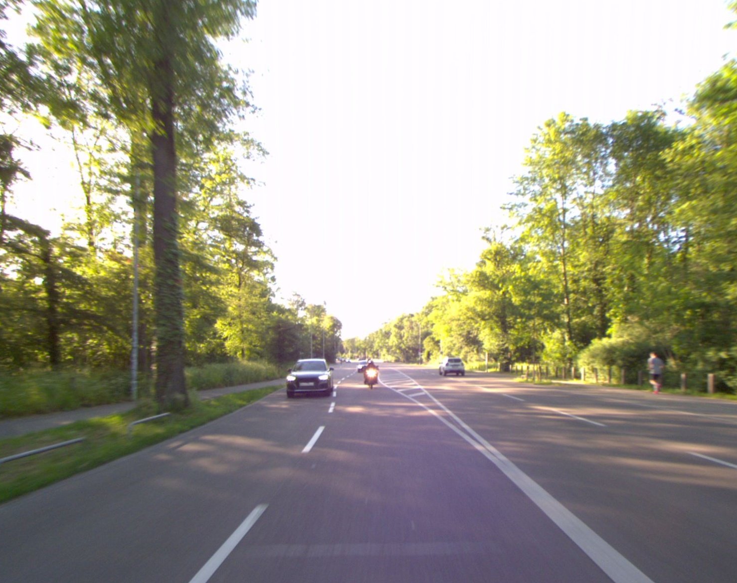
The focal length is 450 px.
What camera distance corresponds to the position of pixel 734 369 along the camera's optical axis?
54.0 feet

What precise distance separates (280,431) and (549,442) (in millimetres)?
6110

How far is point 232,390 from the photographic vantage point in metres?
24.0

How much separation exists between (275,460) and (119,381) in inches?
463

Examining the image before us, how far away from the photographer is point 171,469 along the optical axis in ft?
23.7

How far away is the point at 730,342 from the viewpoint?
16607 millimetres

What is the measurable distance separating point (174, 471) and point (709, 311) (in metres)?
19.5

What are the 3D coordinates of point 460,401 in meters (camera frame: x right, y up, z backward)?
(3.50, -4.15, -16.53)

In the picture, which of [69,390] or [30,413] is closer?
[30,413]

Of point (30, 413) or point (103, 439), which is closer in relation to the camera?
point (103, 439)

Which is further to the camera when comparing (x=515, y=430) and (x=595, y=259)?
(x=595, y=259)

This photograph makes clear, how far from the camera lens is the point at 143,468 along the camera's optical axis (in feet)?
24.3

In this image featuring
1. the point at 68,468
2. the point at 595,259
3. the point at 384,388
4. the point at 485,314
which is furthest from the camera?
the point at 485,314

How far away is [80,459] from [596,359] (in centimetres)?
2751

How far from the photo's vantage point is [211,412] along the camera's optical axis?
13.5 metres

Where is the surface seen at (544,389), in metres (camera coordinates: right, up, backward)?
(8.65, -4.80, -21.37)

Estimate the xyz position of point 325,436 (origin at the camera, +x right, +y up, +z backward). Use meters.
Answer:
(-0.94, -3.26, -9.88)

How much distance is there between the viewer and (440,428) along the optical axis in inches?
414

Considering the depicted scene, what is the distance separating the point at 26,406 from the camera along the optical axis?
12.2m

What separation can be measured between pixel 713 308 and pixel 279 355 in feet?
121

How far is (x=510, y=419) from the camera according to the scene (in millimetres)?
11566

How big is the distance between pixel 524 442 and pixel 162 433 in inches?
314

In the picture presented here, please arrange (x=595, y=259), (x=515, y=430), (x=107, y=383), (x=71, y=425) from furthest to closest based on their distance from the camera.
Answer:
(x=595, y=259) > (x=107, y=383) > (x=71, y=425) > (x=515, y=430)
